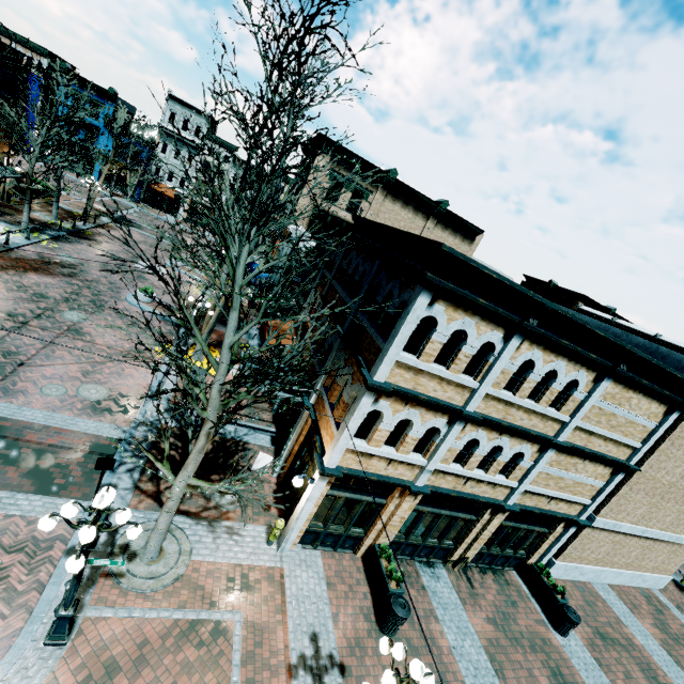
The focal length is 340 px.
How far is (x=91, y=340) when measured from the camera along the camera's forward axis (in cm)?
1540

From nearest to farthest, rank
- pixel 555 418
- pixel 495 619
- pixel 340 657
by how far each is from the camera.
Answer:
1. pixel 340 657
2. pixel 555 418
3. pixel 495 619

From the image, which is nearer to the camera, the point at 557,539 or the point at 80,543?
the point at 80,543

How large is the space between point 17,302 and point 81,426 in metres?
8.75

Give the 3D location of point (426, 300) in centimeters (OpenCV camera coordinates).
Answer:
(193, -94, 777)

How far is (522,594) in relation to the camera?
13117 mm

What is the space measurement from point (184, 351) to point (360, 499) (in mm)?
11004

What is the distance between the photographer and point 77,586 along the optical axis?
242 inches

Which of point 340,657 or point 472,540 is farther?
point 472,540

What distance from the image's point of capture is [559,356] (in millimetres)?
9602

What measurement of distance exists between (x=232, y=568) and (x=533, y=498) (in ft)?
33.6

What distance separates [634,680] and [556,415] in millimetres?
10263

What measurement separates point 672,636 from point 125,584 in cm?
2194

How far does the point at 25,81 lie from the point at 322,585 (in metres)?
34.9

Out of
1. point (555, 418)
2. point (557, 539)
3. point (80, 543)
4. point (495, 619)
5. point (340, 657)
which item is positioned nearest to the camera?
point (80, 543)

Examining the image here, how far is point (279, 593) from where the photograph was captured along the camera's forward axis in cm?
915

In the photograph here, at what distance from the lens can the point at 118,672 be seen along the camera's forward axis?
653 cm

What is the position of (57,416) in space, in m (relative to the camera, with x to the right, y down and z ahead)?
(-9.23, 2.41, 11.09)

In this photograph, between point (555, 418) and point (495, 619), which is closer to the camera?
point (555, 418)

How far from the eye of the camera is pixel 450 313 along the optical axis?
27.0ft

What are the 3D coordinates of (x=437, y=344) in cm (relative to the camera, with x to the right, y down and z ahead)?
(238, 7, 852)

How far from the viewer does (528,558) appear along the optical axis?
13945 mm

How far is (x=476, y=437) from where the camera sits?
10172mm
